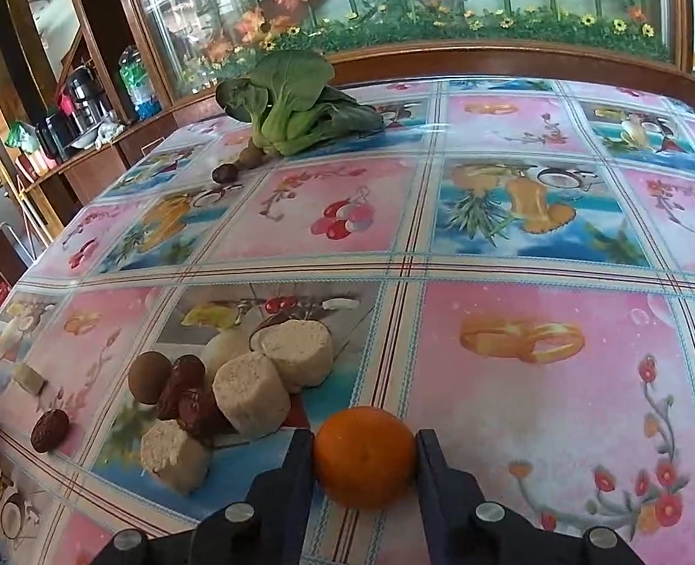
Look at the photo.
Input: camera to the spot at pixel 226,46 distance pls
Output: I'd say 106.6 centimeters.
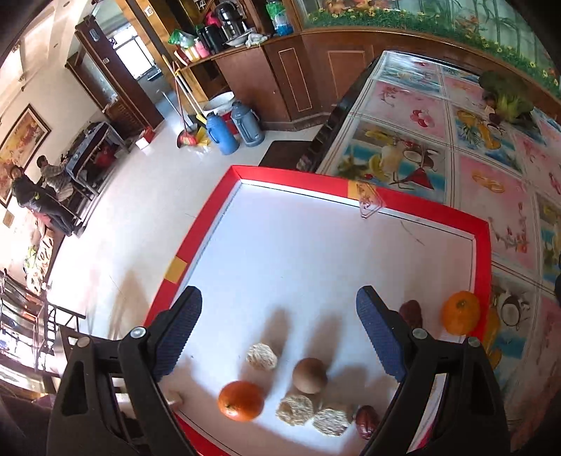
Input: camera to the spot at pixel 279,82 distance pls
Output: I'd say 109.5 centimeters.
